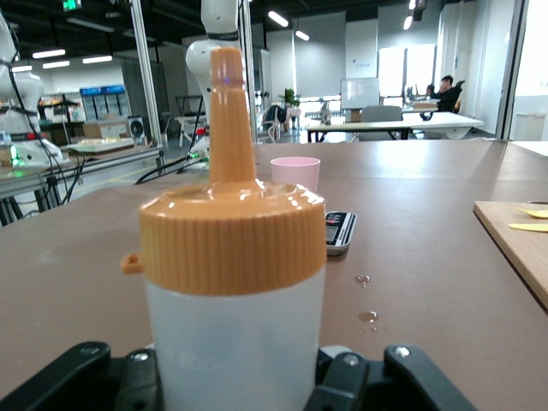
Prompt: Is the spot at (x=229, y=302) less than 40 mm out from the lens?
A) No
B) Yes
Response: A

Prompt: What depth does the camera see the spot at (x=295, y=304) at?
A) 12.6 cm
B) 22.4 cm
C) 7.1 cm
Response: C

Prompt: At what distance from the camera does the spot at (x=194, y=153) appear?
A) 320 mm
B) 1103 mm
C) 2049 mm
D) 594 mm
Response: B

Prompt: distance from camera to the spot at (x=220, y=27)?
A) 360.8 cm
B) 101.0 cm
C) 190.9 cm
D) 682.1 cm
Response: B

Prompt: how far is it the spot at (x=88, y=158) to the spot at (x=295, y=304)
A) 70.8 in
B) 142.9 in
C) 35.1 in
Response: A

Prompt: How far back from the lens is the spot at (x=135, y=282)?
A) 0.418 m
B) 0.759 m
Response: A

